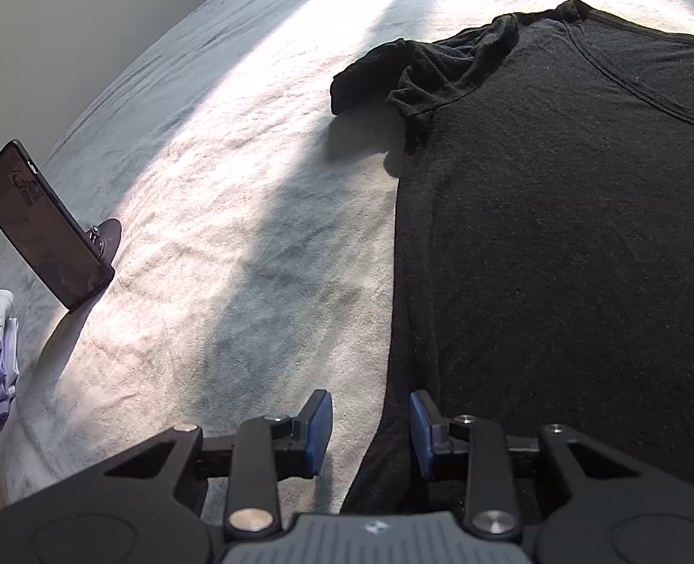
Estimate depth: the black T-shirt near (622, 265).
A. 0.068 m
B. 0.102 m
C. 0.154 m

C.

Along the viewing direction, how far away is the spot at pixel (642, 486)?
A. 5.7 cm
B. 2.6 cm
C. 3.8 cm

A.

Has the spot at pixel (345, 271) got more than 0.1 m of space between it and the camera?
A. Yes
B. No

A.

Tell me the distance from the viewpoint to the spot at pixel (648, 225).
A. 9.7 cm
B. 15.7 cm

B.

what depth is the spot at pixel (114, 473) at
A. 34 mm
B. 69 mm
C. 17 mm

B.

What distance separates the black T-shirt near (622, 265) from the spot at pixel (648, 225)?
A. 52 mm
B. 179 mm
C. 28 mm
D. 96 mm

C.

